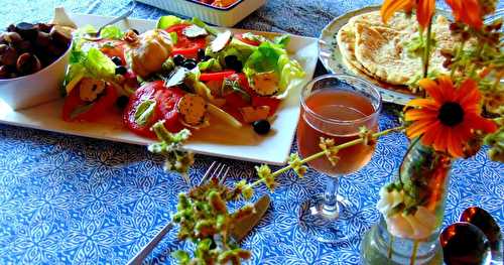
Operator: Before I do anything, I need to know how wide the glass foot is.
(A) 3.2 cm
(B) 5.6 cm
Robot: B
Operator: Does the stemmed glass measure less than 3 cm from side to side?
(A) Yes
(B) No
Robot: B
Operator: Give your best guess for how wide the tomato slice with herbs at 153,109 is.
(A) 0.8 cm
(B) 3.3 cm
(C) 1.6 cm
(D) 7.0 cm
Robot: D
Operator: Quick question, how long is the stemmed glass?
(A) 21.8 cm
(B) 10.2 cm
(C) 14.9 cm
(D) 31.8 cm
Robot: C
